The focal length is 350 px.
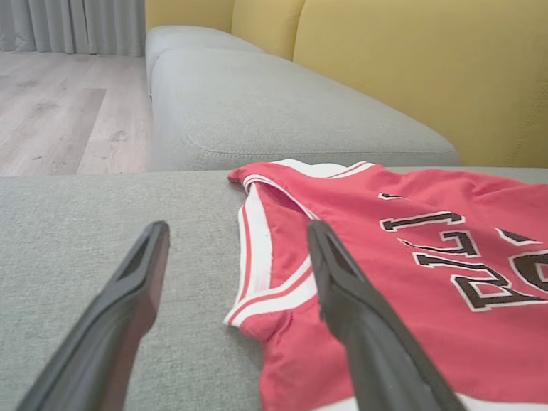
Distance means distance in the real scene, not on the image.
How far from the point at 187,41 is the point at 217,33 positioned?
56.8 centimetres

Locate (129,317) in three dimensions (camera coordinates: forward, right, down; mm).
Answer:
(70, -31, 24)

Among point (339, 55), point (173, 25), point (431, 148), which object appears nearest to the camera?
point (431, 148)

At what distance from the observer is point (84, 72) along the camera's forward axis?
232.7 centimetres

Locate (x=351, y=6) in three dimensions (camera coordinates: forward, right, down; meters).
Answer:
(1.132, 0.246, -0.639)

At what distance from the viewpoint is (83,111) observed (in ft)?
5.229

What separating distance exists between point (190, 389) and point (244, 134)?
46.0 centimetres

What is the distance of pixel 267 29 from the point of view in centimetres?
176.3

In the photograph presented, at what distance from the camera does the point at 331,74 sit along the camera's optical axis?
1243 millimetres

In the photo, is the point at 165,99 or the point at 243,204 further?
the point at 165,99

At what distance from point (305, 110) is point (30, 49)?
10.798ft

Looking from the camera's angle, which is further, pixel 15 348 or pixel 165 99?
pixel 165 99

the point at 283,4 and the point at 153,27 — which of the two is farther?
the point at 153,27

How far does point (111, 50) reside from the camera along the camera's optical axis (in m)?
3.044

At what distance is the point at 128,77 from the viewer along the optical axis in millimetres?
2320

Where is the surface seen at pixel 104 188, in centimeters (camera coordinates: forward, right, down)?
(31.2, -16.1, -1.6)

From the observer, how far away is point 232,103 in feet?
2.200

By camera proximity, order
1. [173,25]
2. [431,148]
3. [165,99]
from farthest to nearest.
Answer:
[173,25], [165,99], [431,148]

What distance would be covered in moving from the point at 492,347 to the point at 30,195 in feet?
1.175

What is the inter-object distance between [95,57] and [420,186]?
3.259m

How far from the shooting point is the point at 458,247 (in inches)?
10.61

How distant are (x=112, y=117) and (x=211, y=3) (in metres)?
1.339

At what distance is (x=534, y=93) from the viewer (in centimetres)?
63.9
